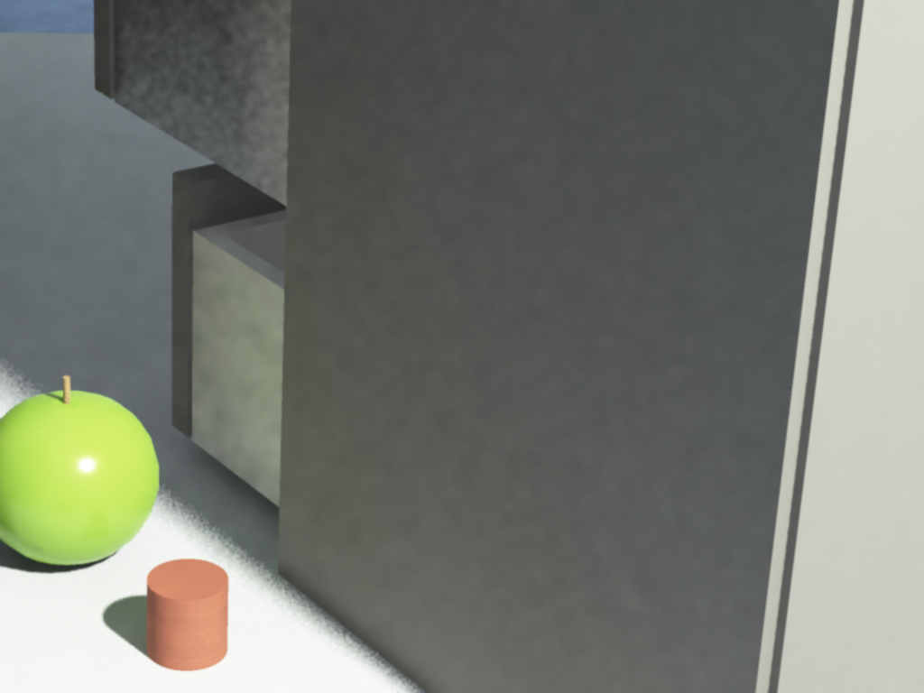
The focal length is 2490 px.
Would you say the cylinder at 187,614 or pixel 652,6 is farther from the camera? The cylinder at 187,614
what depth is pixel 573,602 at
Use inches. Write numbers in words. Thirty inches
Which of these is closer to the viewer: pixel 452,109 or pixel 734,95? Pixel 734,95
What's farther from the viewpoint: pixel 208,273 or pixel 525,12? Pixel 208,273
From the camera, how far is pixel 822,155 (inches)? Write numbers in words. Twenty-five inches
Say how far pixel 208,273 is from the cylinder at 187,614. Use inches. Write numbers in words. Six inches
